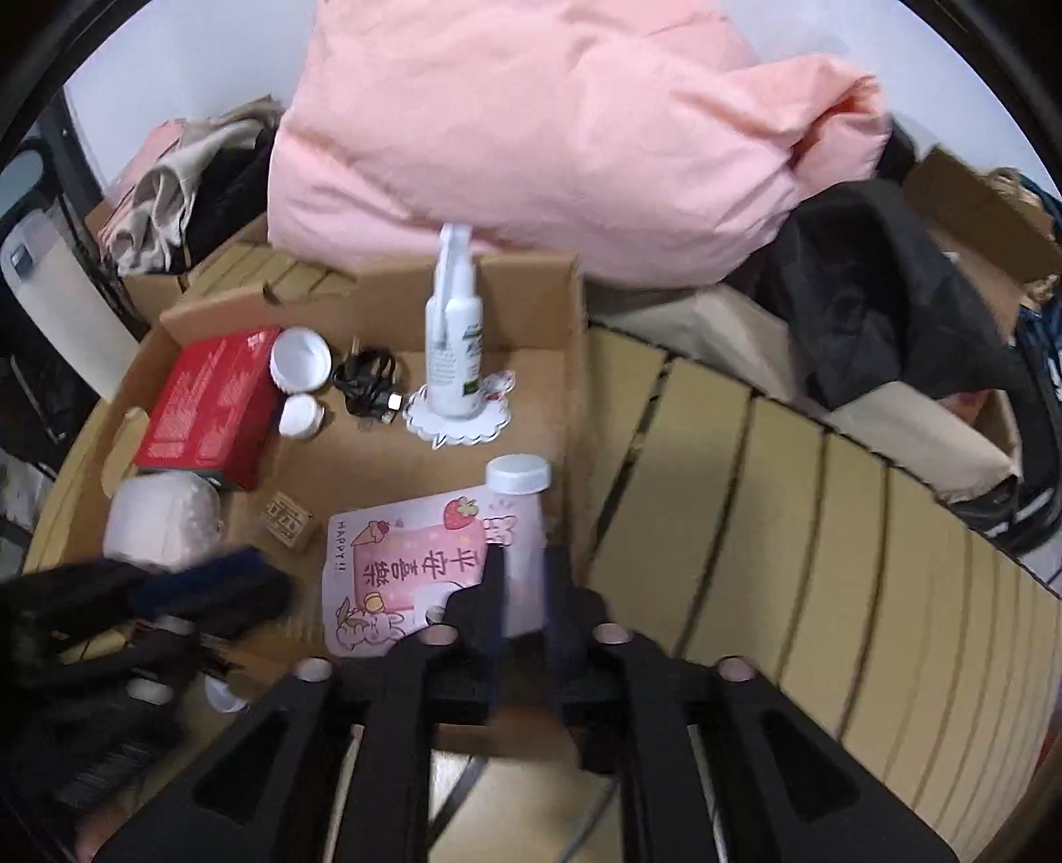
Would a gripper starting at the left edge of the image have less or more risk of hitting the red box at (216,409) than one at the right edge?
more
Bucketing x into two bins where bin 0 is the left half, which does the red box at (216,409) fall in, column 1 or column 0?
column 0
